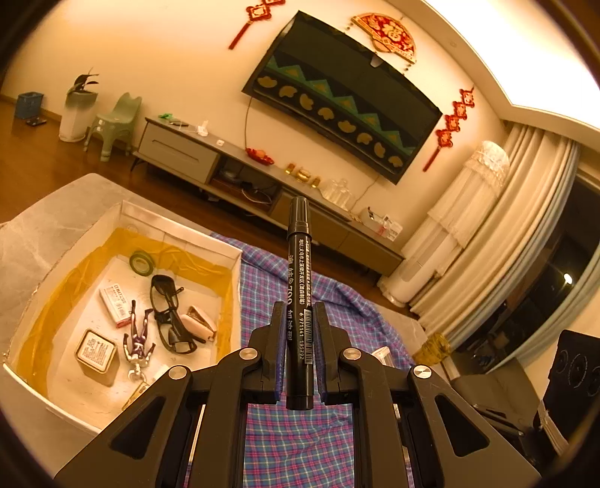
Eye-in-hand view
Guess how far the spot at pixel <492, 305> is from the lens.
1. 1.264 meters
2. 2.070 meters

1

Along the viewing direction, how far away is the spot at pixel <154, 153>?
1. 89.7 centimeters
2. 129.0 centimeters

2

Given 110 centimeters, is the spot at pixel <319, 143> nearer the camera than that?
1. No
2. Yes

1

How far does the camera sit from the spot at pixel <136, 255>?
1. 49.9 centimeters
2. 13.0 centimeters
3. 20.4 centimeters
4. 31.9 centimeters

4

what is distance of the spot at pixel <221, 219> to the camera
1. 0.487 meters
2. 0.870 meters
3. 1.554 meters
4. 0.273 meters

3

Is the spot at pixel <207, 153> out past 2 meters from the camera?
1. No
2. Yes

1

